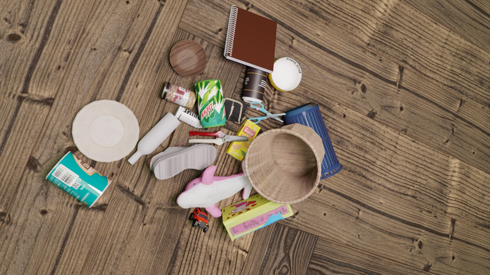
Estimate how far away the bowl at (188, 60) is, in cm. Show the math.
Opposite edges: (169, 58), (206, 58)
Actual span ≈ 12.1 cm
Span in the image = 206 - 169 = 37 px
Focal length ≈ 350 px
Depth = focal length · actual span / span in the image = 350 · 12.1 / 37 = 114.5 cm
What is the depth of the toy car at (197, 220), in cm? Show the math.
Opposite edges: (203, 210), (203, 232)
Actual span ≈ 6.9 cm
Span in the image = 232 - 210 = 22 px
Depth = focal length · actual span / span in the image = 350 · 6.9 / 22 = 109.8 cm
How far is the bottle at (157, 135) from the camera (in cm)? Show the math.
Opposite edges: (129, 162), (175, 116)
Actual span ≈ 20.4 cm
Span in the image = √((175 - 129)² + (162 - 116)²) = 65 px
Depth = focal length · actual span / span in the image = 350 · 20.4 / 65 = 109.8 cm
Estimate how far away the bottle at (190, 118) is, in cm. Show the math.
Opposite edges: (175, 113), (202, 126)
Actual span ≈ 10.0 cm
Span in the image = √((202 - 175)² + (126 - 113)²) = 30 px
Depth = focal length · actual span / span in the image = 350 · 10.0 / 30 = 116.7 cm
